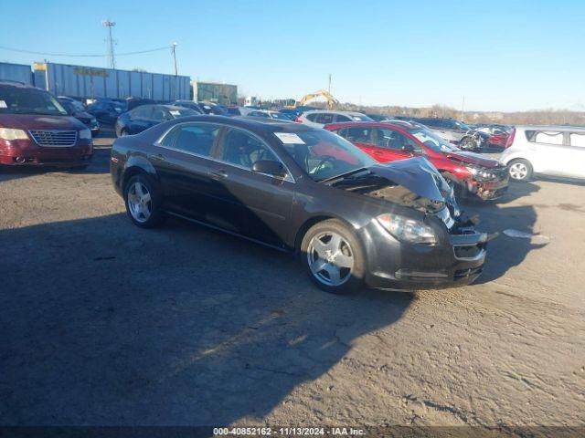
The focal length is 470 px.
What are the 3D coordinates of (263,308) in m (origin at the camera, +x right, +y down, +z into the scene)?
(-0.25, 0.79, 4.15)

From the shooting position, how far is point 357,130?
10586mm

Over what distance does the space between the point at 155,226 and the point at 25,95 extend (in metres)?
6.01

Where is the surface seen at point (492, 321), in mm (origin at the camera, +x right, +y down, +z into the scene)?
(1795, 924, 4238)

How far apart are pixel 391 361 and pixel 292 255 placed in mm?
1950

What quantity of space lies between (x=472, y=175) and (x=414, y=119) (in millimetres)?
21722

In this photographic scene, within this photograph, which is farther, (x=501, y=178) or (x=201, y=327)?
(x=501, y=178)

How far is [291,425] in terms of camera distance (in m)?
2.69

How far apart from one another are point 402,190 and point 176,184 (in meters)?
2.73

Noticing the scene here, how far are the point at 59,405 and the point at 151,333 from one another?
0.93 metres

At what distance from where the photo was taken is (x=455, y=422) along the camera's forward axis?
281 centimetres

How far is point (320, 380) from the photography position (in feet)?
10.3

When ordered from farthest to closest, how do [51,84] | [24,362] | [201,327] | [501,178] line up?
[51,84], [501,178], [201,327], [24,362]

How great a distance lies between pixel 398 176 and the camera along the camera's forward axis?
4.87 m

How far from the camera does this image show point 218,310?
405 cm

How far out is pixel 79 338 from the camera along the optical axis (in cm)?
344

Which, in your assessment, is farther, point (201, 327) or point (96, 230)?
point (96, 230)

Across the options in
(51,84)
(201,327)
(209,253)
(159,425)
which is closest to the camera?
(159,425)

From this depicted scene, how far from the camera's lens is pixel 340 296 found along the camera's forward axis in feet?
14.8

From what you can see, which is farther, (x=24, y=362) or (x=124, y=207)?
(x=124, y=207)

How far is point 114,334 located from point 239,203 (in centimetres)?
212

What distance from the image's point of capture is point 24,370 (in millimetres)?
3031

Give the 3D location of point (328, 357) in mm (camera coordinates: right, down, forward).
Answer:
(263, 1008, 3434)
